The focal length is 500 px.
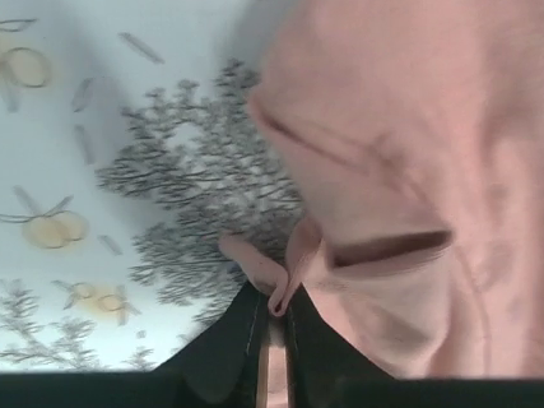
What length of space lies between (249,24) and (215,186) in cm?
4.0

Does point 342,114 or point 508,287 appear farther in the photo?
point 508,287

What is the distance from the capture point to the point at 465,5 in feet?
0.342

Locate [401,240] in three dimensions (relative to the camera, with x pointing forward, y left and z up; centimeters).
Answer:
(13.9, -3.6, -1.0)

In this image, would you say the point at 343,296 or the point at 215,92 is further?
the point at 343,296

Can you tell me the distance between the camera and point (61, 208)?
0.122 metres

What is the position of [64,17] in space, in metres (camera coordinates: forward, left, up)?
(0.096, 0.039, 0.035)

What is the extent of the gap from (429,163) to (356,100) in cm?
2.8

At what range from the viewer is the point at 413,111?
0.116 m

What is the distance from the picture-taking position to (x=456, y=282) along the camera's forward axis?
0.155 m

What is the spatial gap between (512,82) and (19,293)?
13.9 cm

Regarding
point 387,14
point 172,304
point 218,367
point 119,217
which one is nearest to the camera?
point 218,367

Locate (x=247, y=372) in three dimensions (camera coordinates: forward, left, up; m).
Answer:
(0.091, 0.004, -0.031)

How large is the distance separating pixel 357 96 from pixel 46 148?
2.76 inches

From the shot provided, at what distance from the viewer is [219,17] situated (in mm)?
99

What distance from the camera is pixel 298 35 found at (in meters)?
0.102

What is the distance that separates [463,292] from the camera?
159 mm

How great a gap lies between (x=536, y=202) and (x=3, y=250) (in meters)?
0.144

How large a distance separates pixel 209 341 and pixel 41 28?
6.7 cm

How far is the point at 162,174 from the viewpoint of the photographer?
0.120 m

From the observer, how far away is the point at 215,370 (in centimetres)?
7.8

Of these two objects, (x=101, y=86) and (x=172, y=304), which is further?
(x=172, y=304)

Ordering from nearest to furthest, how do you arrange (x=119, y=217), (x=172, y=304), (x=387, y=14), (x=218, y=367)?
(x=218, y=367)
(x=387, y=14)
(x=119, y=217)
(x=172, y=304)
